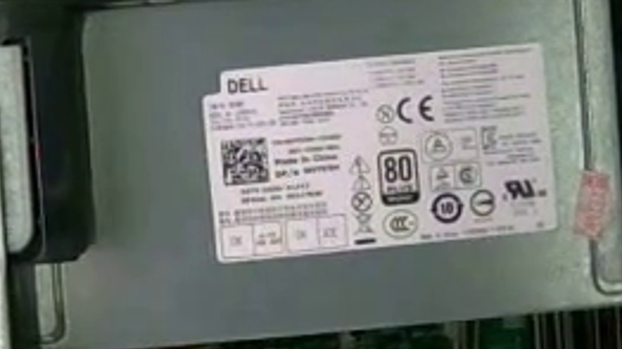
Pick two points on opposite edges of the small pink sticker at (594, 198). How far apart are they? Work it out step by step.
Physical size ≈ 1.5 cm
Edges: (590, 238), (597, 172)
Size in the image = sqrt((597 - 590)^2 + (238 - 172)^2) = 66 px
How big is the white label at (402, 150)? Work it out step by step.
Physical size ≈ 7.7 cm
Edges: (211, 169), (549, 136)
Size in the image = sqrt((549 - 211)^2 + (169 - 136)^2) = 340 px
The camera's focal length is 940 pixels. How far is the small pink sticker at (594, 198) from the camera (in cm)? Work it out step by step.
Depth = focal length * physical size / size in the image = 940 * 1.5 / 66 = 21.4 cm
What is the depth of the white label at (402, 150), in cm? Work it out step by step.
Depth = focal length * physical size / size in the image = 940 * 7.7 / 340 = 21.3 cm
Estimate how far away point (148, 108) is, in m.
0.21
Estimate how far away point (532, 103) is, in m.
0.21
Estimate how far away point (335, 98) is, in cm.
21.1
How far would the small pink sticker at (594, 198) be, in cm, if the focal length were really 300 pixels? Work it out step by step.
Depth = focal length * physical size / size in the image = 300 * 1.5 / 66 = 6.8 cm
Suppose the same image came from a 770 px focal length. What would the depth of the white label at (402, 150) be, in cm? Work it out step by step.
Depth = focal length * physical size / size in the image = 770 * 7.7 / 340 = 17.4 cm
